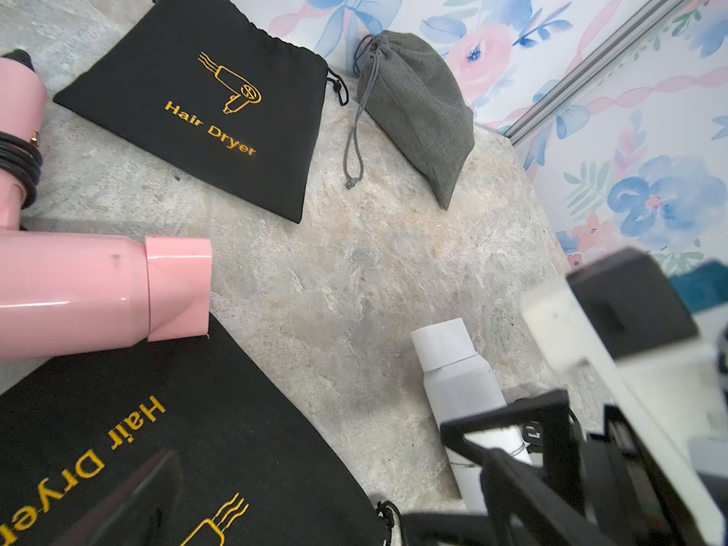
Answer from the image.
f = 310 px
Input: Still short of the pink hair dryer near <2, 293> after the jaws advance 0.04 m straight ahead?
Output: yes
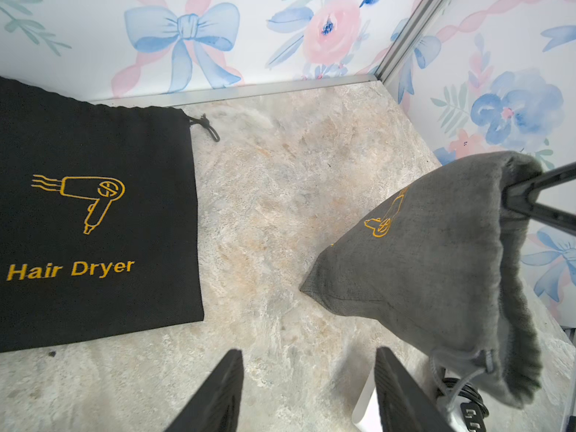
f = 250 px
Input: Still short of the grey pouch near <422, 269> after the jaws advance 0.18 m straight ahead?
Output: no
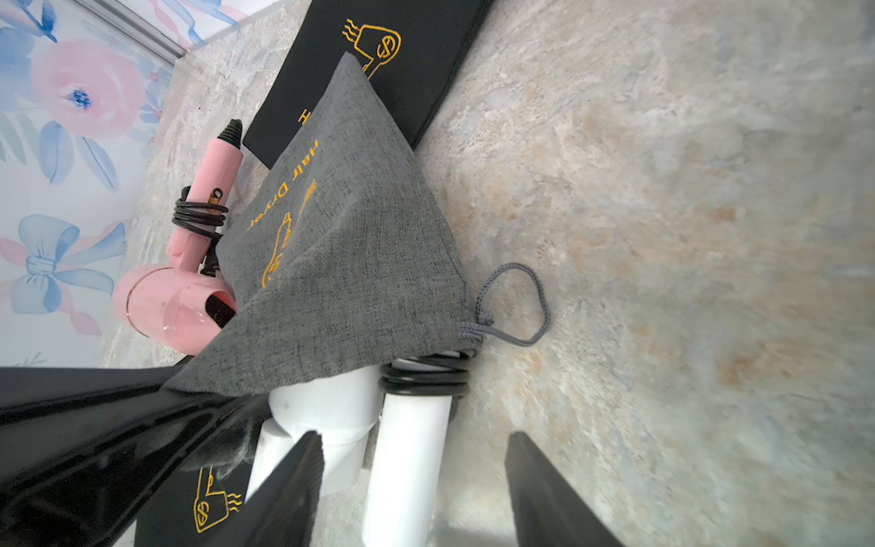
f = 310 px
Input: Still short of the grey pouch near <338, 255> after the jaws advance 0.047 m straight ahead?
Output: yes
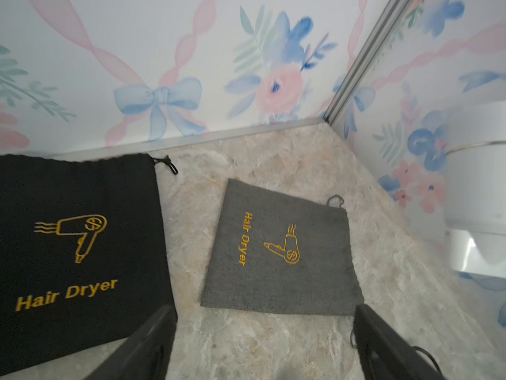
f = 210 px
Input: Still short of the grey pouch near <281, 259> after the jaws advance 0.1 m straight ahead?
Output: yes
